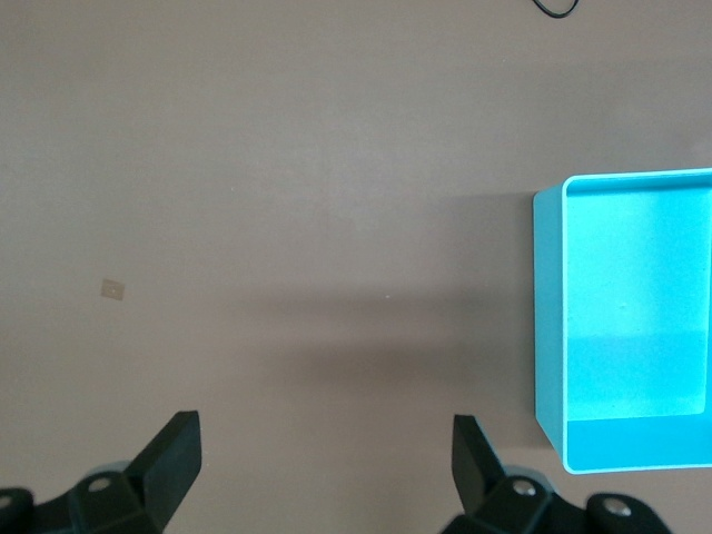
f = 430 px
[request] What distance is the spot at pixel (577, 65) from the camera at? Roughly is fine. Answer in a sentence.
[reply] It's roughly 51 centimeters from the lens.
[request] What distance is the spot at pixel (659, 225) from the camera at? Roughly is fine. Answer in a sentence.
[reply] It's roughly 53 centimeters from the lens.
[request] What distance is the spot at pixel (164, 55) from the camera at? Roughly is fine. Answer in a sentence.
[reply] It's roughly 52 centimeters from the lens.
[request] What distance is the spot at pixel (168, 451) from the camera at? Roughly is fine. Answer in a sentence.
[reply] It's roughly 12 centimeters from the lens.
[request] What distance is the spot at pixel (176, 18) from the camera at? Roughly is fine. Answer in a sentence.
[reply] It's roughly 51 centimeters from the lens.
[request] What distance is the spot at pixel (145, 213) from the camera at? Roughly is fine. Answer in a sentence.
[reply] It's roughly 54 centimeters from the lens.
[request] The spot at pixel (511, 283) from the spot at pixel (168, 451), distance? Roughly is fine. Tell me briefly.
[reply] About 49 centimeters apart.
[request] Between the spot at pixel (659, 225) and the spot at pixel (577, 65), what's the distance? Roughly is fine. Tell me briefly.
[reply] Looks like 22 centimeters.
